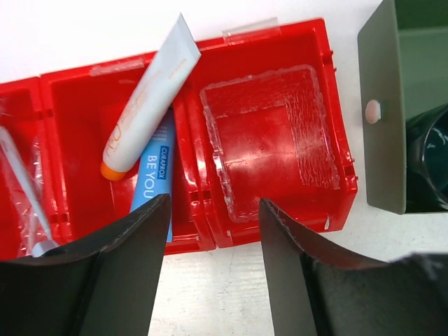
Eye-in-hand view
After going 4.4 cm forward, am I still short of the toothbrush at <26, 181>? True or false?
True.
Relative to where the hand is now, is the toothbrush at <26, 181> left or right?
Left.
